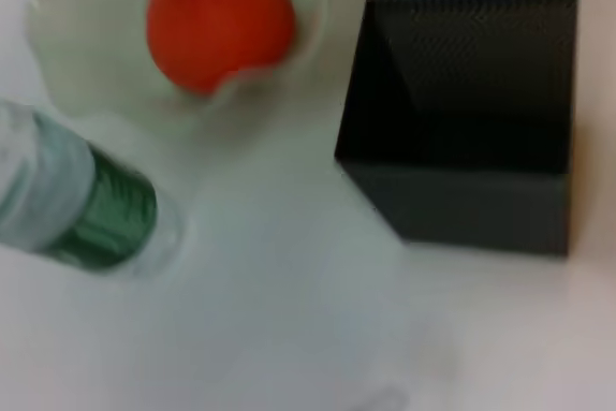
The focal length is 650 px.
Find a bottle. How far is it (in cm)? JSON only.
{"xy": [20, 184], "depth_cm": 25.7}
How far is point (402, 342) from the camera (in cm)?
28.6
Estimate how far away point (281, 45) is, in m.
0.350
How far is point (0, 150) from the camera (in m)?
0.252
